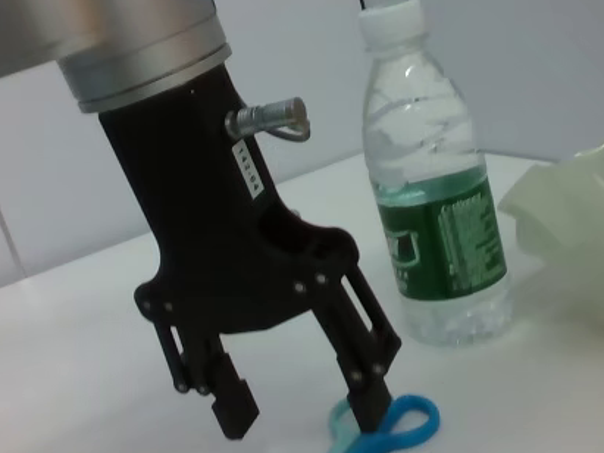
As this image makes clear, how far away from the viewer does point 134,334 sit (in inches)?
23.91

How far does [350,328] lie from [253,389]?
0.164 m

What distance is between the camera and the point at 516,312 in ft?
1.583

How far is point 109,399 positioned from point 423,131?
0.240m

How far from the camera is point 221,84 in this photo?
0.999 feet

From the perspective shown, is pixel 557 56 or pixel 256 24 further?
pixel 256 24

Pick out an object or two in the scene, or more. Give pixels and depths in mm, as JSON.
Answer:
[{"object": "bottle", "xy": [431, 187], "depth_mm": 433}]

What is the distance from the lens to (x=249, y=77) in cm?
87.5

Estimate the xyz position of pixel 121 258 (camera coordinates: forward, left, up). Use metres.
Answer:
(0.795, 0.159, -0.028)

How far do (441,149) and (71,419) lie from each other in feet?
0.839

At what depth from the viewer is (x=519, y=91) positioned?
733mm

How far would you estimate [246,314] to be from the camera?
1.070ft

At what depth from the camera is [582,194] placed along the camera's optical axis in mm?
518

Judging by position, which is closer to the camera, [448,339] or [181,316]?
[181,316]

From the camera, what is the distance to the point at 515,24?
0.705m

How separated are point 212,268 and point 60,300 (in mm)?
432

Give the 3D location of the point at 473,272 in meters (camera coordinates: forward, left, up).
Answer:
(0.445, -0.086, -0.023)

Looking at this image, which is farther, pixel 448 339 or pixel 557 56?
pixel 557 56
